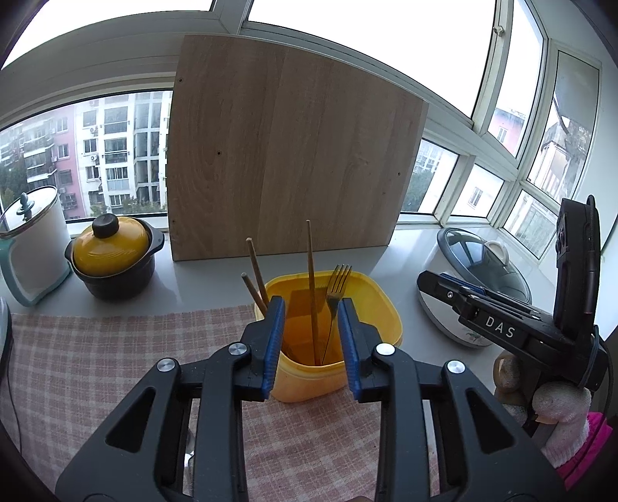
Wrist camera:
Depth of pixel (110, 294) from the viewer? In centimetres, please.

Somewhere near 27.4 centimetres.

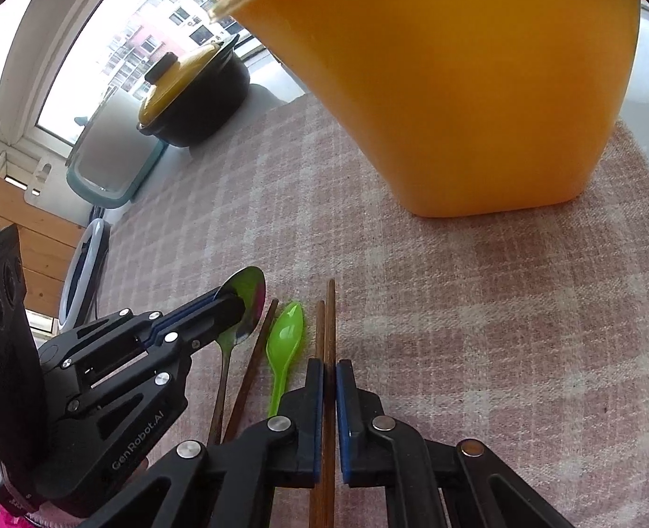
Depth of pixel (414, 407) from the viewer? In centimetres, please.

Somewhere near 11.8 centimetres.

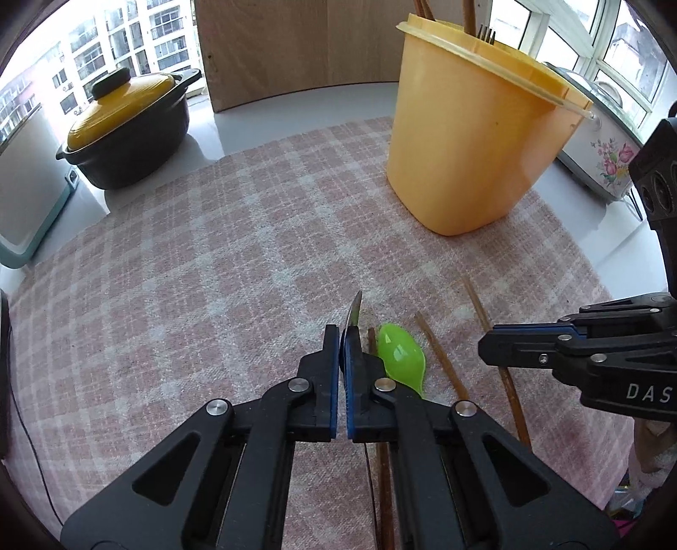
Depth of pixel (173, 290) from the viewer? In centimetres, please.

Somewhere near 15.5 centimetres.

